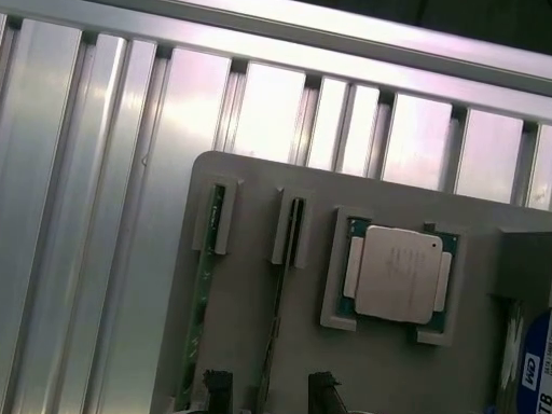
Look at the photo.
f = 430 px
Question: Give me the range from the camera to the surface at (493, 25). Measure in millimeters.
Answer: Roughly 1164 millimeters

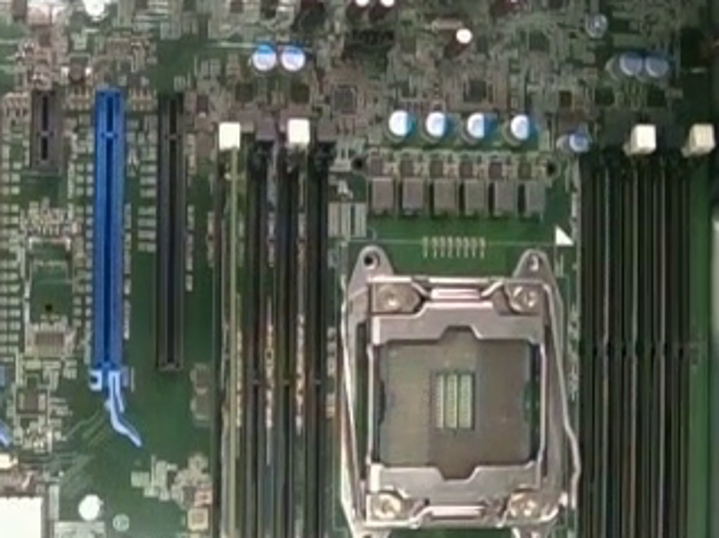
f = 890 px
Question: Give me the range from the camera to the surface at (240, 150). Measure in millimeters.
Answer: Roughly 294 millimeters

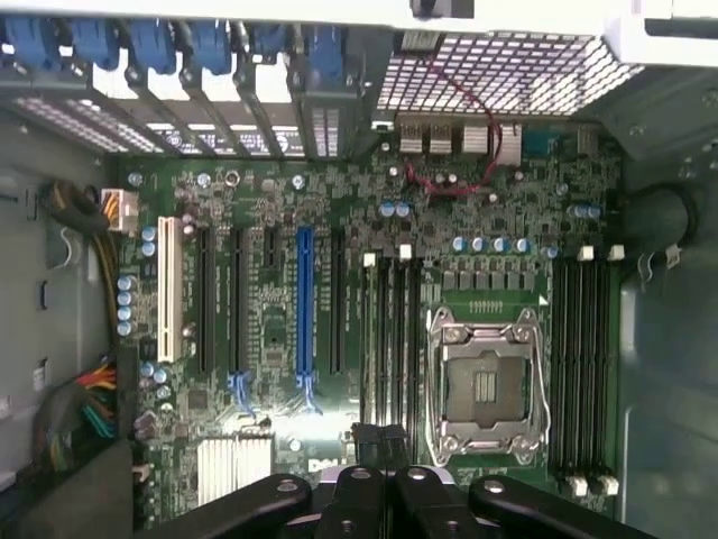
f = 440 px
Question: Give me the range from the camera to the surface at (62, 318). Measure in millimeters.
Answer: Roughly 230 millimeters

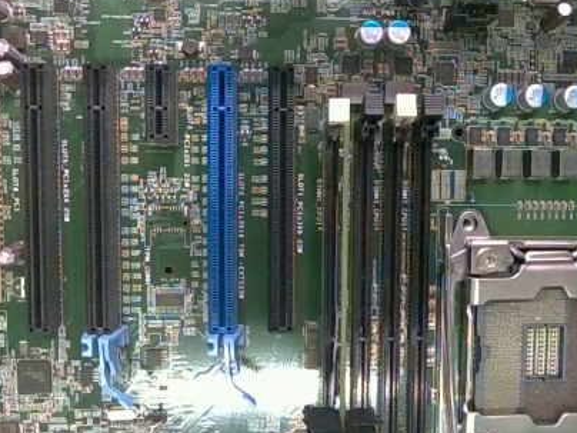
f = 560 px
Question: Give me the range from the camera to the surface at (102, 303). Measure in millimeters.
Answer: Roughly 198 millimeters

